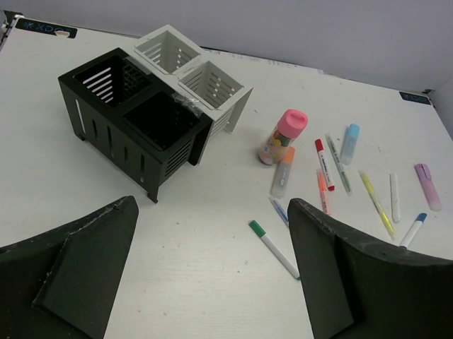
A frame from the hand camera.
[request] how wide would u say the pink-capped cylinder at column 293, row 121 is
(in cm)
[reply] The pink-capped cylinder at column 293, row 121 measures 4.0 centimeters across.
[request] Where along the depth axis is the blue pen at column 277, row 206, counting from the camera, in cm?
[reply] The distance from the camera to the blue pen at column 277, row 206 is 50.7 centimeters.
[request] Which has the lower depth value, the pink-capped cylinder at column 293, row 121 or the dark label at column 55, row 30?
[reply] Depth-wise, of the pink-capped cylinder at column 293, row 121 and the dark label at column 55, row 30, the nearer is the pink-capped cylinder.
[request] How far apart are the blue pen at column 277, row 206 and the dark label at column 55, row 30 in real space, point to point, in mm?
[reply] A straight line from the blue pen at column 277, row 206 to the dark label at column 55, row 30 would be 584 millimeters long.
